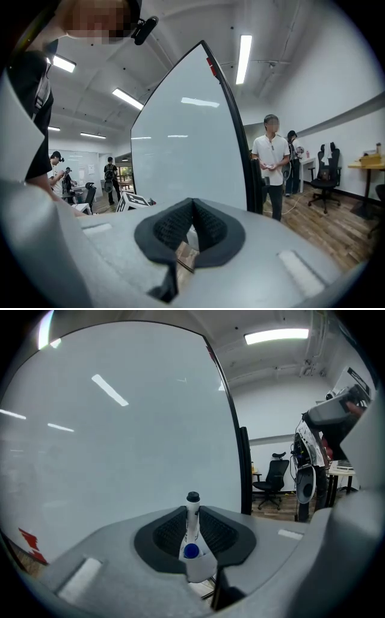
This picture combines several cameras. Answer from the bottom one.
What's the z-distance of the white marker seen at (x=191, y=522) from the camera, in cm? 10.1 cm.
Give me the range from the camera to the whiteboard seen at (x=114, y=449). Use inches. 4.7 in.
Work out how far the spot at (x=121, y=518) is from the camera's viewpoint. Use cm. 11.6 cm.
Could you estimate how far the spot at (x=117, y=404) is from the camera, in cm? 11.7 cm.
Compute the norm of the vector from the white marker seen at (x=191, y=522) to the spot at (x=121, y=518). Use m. 0.123 m.
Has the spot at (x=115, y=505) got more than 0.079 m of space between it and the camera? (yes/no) Yes.
